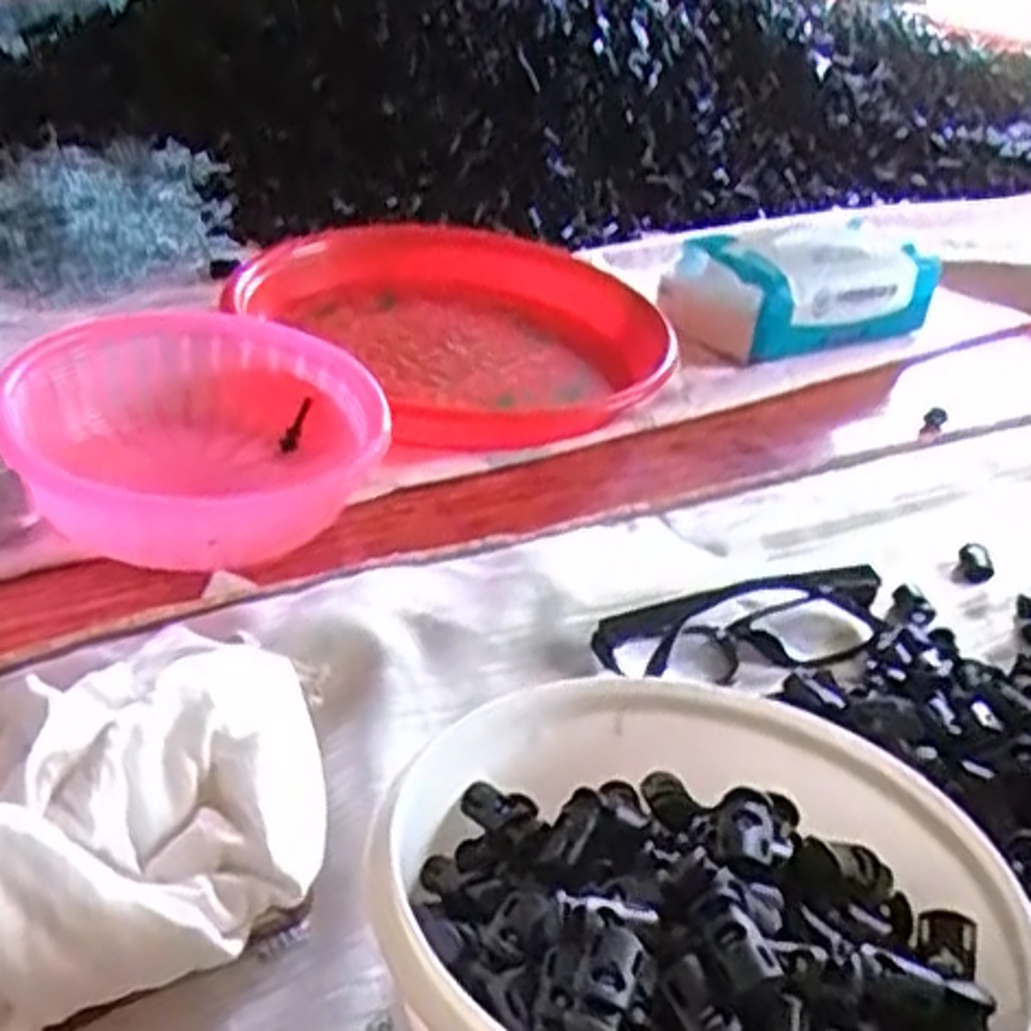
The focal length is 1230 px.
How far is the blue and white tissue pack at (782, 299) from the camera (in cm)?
76.6
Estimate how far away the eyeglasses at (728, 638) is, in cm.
50.2
